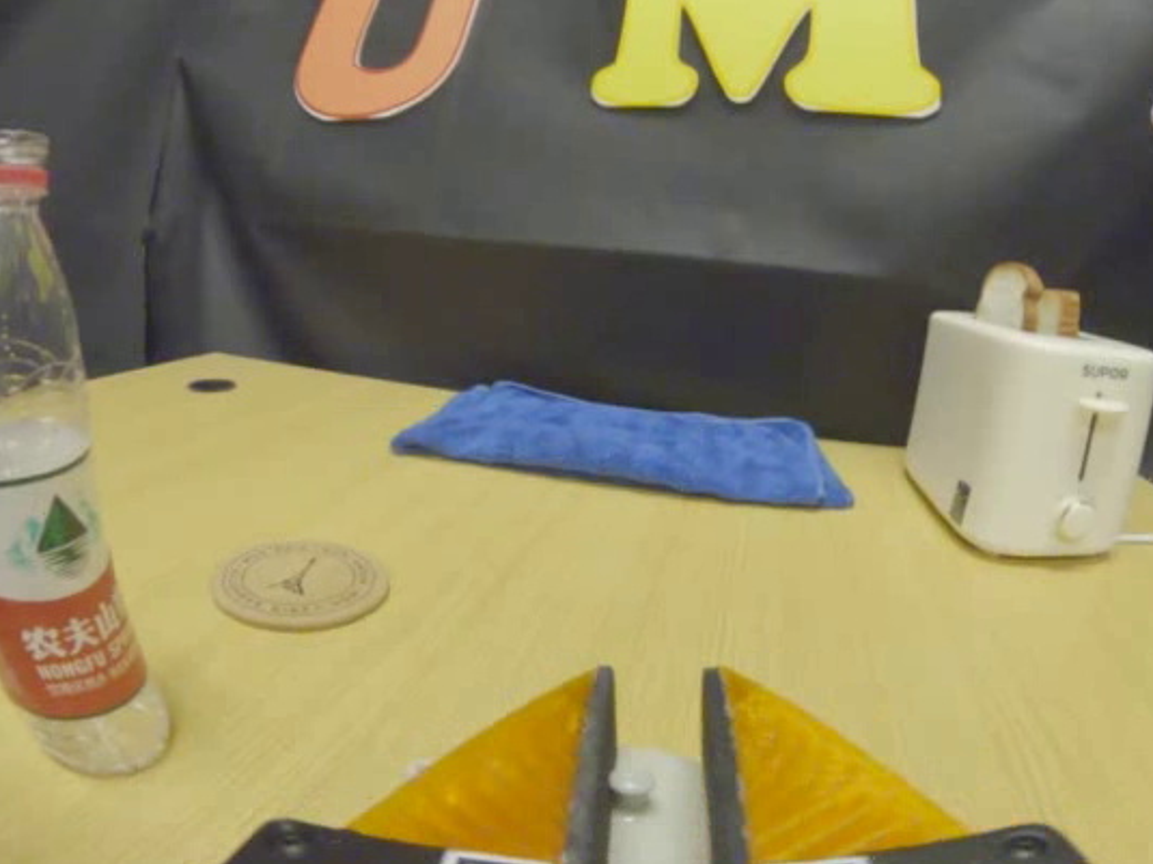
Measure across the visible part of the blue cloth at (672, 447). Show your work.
Real size ~ 34.7 cm
Endpoints: (429, 416), (831, 468)
Size in the image = sqrt((831 - 429)**2 + (468 - 416)**2) = 405 px
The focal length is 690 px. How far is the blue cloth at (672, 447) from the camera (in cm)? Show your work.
Distance from the camera = focal length * real size / size in the image = 690 * 34.7 / 405 = 59.1 cm
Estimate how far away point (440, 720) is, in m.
0.218
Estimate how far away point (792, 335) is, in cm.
65.3
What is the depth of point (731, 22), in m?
0.619
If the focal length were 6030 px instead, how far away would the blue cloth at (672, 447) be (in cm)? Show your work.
Distance from the camera = focal length * real size / size in the image = 6030 * 34.7 / 405 = 516.6 cm
